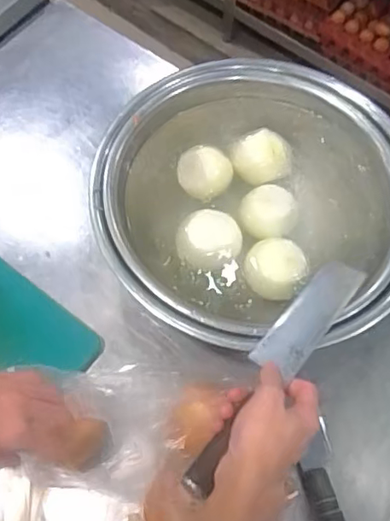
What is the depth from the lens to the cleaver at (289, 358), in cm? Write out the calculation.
Edges: (346, 264), (185, 485)
Actual size across the line of sight ≈ 26.8 cm
Size in pixels = √((346 − 185)² + (485 − 264)²) = 273 px
Focal length ≈ 570 px
Depth = focal length × actual size / size in pixels = 570 × 26.8 / 273 = 56.0 cm
